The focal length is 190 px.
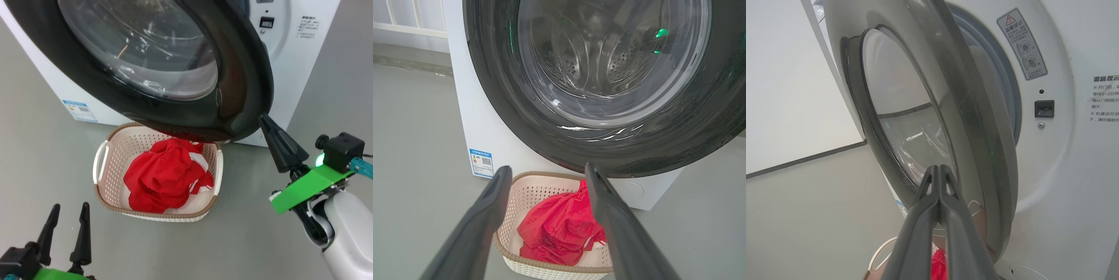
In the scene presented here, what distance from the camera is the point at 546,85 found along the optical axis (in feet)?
1.307

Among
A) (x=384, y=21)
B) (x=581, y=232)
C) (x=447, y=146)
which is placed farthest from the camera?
(x=384, y=21)

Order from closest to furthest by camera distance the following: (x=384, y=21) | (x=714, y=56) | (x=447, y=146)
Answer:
(x=714, y=56) < (x=447, y=146) < (x=384, y=21)

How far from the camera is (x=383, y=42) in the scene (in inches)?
41.41

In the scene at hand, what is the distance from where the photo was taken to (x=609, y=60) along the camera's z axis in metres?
0.364

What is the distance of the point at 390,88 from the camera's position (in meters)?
0.885

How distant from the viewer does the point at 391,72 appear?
1.017m

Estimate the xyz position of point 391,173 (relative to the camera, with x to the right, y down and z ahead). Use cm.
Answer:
(-50.8, 10.3, 54.9)

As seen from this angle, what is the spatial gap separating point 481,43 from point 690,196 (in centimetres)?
77.7

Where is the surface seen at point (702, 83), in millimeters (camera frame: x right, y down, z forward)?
(241, -95, 317)

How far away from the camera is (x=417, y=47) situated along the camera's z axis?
3.472 ft

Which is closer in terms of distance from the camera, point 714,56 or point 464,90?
point 714,56

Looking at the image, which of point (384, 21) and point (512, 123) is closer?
point (512, 123)

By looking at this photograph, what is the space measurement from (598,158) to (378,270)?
52.3 cm

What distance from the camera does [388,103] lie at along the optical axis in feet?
2.632

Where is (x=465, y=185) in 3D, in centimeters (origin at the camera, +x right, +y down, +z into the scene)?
(-28.5, 13.9, 57.4)

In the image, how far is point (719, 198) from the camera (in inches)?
26.79

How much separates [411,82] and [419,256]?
37.09 inches

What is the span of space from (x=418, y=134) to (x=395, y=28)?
760 mm

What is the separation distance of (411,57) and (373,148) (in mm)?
656

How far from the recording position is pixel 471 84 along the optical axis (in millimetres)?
390

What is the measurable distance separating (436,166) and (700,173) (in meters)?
0.991
